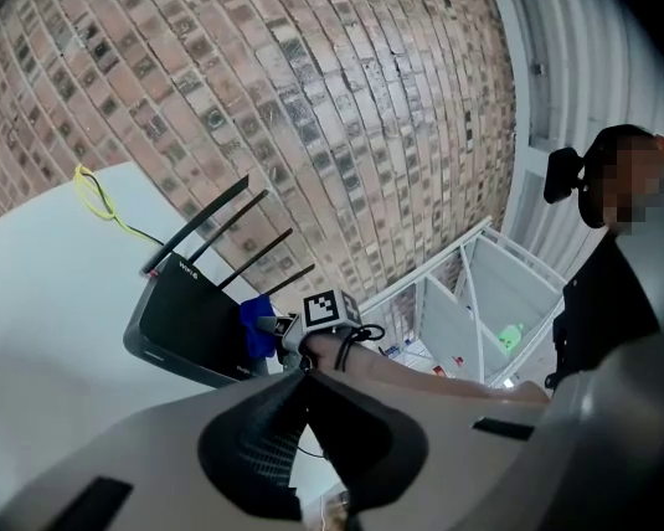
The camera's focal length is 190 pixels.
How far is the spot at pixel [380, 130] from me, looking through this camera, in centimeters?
Close to 51 cm.
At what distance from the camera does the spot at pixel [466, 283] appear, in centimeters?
Roughly 132 cm.
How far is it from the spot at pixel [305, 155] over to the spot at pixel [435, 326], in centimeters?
Somewhere around 126 cm.
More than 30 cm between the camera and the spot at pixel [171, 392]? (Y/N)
N
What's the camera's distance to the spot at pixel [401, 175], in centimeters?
It's roughly 63 cm from the lens.
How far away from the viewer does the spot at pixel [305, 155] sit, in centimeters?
47 cm.
